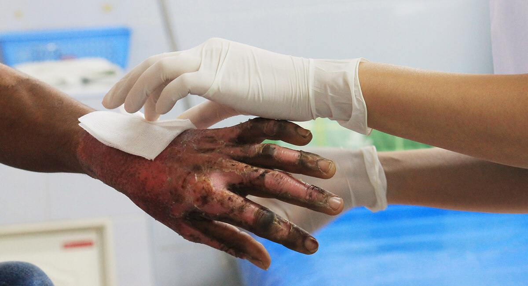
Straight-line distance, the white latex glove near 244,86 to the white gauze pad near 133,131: 9 cm.
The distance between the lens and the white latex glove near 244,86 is 46 cm.
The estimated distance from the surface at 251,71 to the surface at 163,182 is 11 cm.
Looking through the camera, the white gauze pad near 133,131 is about 48 cm away.
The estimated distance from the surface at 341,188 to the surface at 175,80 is 23 cm.
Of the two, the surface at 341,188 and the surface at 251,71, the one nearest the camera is the surface at 251,71.
